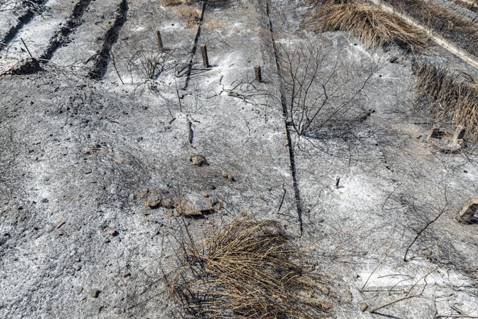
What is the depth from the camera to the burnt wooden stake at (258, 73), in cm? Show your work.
Edges: (257, 65), (258, 82)
Real size across the view ≈ 31.8 cm
Size in the image = √((258 - 257)² + (82 - 65)²) = 17 px
Focal length ≈ 330 px
Distance from the camera = focal length · real size / size in the image = 330 · 31.8 / 17 = 617.3 cm
